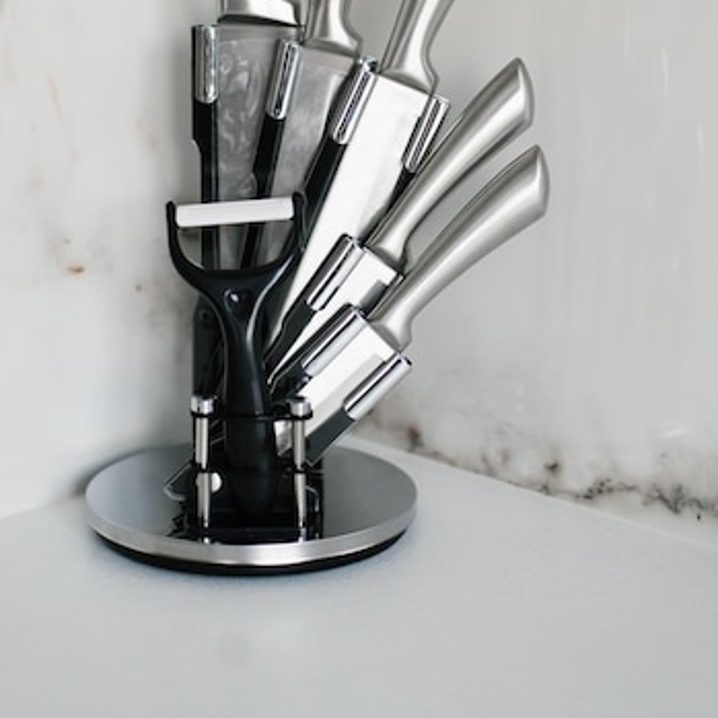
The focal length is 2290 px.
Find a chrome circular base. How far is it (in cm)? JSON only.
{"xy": [342, 531], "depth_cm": 101.4}
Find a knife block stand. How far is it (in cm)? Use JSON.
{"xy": [280, 492], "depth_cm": 104.7}
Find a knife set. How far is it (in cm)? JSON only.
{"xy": [321, 192], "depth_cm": 107.7}
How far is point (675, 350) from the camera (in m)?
1.049
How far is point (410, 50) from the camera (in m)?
1.076
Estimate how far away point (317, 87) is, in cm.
109.0
